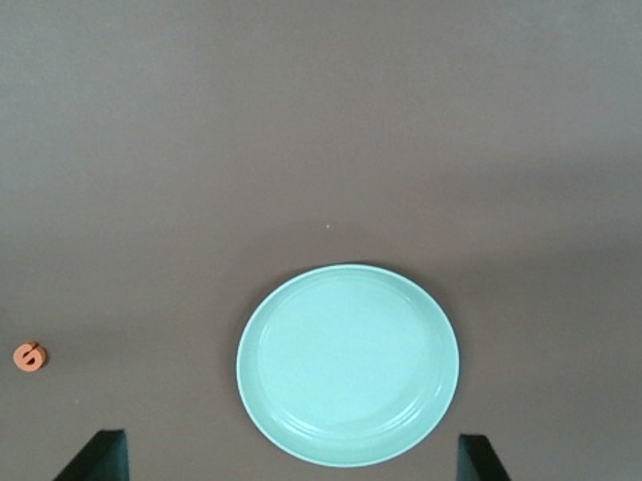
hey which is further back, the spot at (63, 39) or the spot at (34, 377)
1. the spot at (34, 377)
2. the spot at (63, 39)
1

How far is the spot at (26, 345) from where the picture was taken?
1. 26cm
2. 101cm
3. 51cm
3

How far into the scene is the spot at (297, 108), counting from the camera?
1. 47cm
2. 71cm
1

